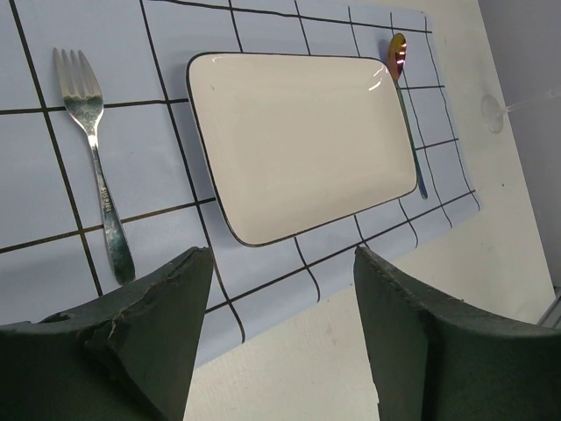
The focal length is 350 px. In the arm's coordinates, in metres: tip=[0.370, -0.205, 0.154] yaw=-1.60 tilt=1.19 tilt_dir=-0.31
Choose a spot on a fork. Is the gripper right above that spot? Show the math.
Fork: at (81, 89)
Going straight down, the gripper lands at: (180, 269)
Gap right in the picture ≈ -0.080 m
Gap up in the picture ≈ 0.116 m
Picture right, in the arm's axes = (cos(yaw), sin(yaw)) = (cos(-1.60), sin(-1.60)) = (-0.029, -1.000)
Picture up, in the arm's axes = (-sin(yaw), cos(yaw)) = (1.000, -0.029)
Move = gap right × picture right + gap up × picture up = -0.080 × (-0.029, -1.000) + 0.116 × (1.000, -0.029) = (0.118, 0.077) m
New position = tip + move = (0.370, -0.205) + (0.118, 0.077) = (0.488, -0.128) m
Length of the move = √(0.118² + 0.077²) = 0.141 m
Lined up (within 0.02 m)? 0.141 ≥ 0.02, so no
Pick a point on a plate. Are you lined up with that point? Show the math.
Plate: at (304, 138)
Going straight down, the gripper lands at: (180, 269)
Gap right in the picture ≈ 0.107 m
Gap up in the picture ≈ 0.129 m
Picture right, in the arm's axes = (cos(yaw), sin(yaw)) = (cos(-1.60), sin(-1.60)) = (-0.029, -1.000)
Picture up, in the arm's axes = (-sin(yaw), cos(yaw)) = (1.000, -0.029)
Move = gap right × picture right + gap up × picture up = 0.107 × (-0.029, -1.000) + 0.129 × (1.000, -0.029) = (0.126, -0.111) m
New position = tip + move = (0.370, -0.205) + (0.126, -0.111) = (0.496, -0.316) m
Length of the move = √(0.126² + (-0.111)²) = 0.168 m
Lined up (within 0.02 m)? 0.168 ≥ 0.02, so no
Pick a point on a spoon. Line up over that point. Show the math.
Spoon: at (398, 44)
Going straight down, the gripper lands at: (180, 269)
Gap right in the picture ≈ 0.237 m
Gap up in the picture ≈ 0.282 m
Picture right, in the arm's axes = (cos(yaw), sin(yaw)) = (cos(-1.60), sin(-1.60)) = (-0.029, -1.000)
Picture up, in the arm's axes = (-sin(yaw), cos(yaw)) = (1.000, -0.029)
Move = gap right × picture right + gap up × picture up = 0.237 × (-0.029, -1.000) + 0.282 × (1.000, -0.029) = (0.275, -0.245) m
New position = tip + move = (0.370, -0.205) + (0.275, -0.245) = (0.645, -0.450) m
Length of the move = √(0.275² + (-0.245)²) = 0.368 m
Lined up to begin with (within 0.02 m)? 0.368 ≥ 0.02, so no
